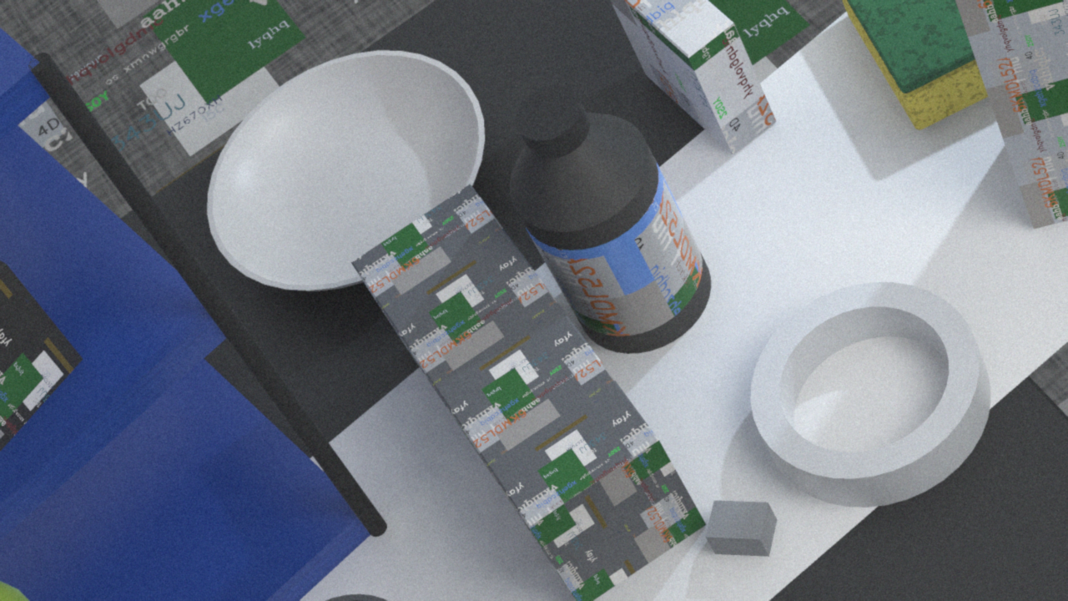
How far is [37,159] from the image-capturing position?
1.317 m

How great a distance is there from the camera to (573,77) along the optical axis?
1488mm

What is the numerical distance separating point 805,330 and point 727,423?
56mm

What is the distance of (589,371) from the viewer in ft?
4.210

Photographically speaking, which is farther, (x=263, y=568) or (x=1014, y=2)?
(x=263, y=568)

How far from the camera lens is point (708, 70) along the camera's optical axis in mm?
1378

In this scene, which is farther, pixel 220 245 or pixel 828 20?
pixel 828 20

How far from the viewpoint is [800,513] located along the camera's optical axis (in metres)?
1.292

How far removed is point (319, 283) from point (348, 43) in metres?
1.260

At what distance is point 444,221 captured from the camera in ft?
4.467

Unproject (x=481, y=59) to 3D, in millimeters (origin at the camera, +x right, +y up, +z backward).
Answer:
(-27, 123, -1516)

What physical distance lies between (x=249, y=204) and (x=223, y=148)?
0.107 ft

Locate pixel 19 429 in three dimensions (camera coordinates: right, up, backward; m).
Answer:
(-0.213, -0.053, -1.225)

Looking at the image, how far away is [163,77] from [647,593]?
1.530 meters

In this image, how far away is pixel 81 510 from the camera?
1409 mm

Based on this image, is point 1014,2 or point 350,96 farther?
point 350,96

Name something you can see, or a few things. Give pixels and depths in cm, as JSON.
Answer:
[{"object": "block", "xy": [741, 527], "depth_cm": 128.0}]

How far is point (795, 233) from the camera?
1.383 meters
